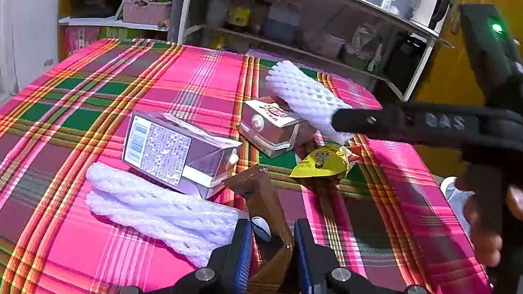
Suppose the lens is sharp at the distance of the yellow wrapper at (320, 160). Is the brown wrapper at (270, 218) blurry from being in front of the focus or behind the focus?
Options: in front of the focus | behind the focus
in front of the focus
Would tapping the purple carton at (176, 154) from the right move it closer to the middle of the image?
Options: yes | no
no
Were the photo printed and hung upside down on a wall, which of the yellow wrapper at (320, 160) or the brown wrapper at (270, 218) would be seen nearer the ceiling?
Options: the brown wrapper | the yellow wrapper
the brown wrapper
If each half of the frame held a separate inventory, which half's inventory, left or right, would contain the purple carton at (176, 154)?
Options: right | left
left
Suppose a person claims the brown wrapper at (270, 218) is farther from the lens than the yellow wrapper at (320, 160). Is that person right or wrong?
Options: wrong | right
wrong
